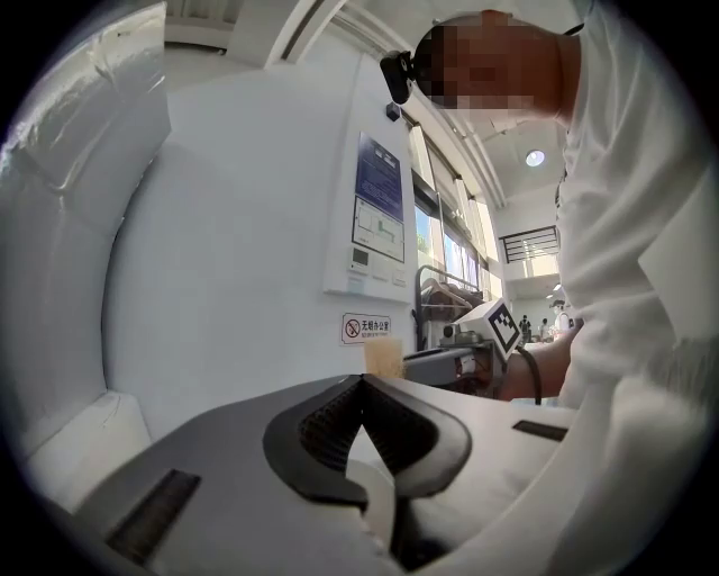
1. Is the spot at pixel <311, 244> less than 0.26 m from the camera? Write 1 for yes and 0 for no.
0
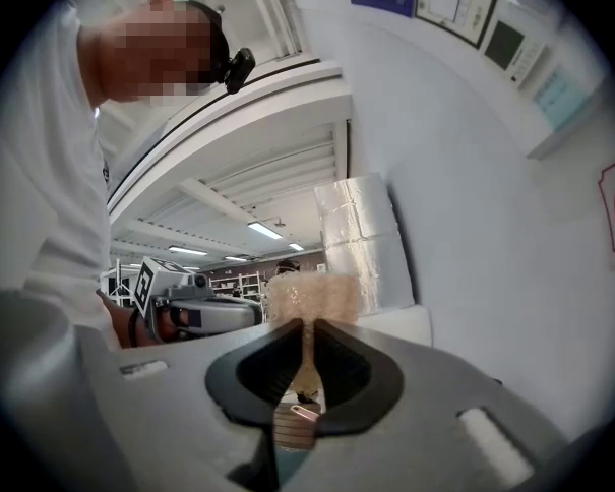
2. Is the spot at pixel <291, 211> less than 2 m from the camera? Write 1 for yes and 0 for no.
0
